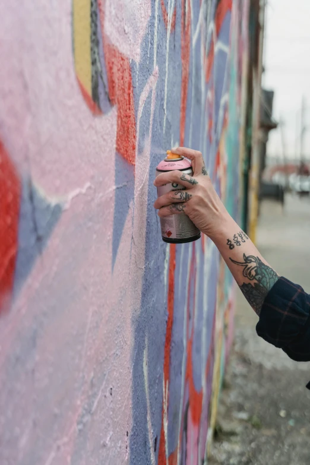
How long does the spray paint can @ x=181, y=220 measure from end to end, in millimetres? 180 mm
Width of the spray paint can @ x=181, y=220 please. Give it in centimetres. 6.3 cm
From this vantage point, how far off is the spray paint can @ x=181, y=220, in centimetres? 139.4 cm
